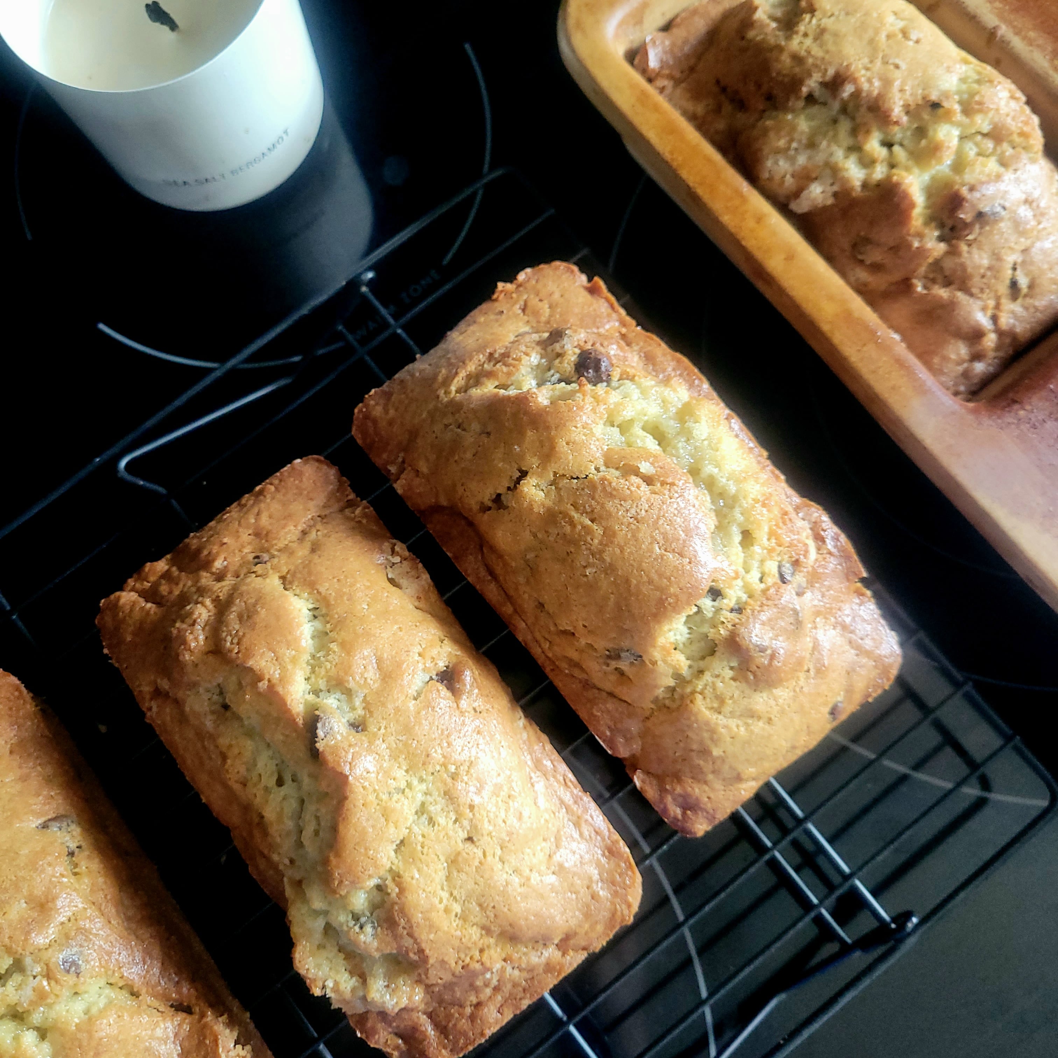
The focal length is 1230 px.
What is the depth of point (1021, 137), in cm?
31.8
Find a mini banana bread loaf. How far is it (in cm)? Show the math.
Position in the image: (633, 538)
Endpoints: (455, 331), (806, 746)
Apparent size = √((806 − 455)² + (746 − 331)²) = 544 px
True size ≈ 13.5 cm
Depth = focal length × true size / apparent size = 1230 × 13.5 / 544 = 30.5 cm
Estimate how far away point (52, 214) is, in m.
0.37
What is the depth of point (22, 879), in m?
0.29
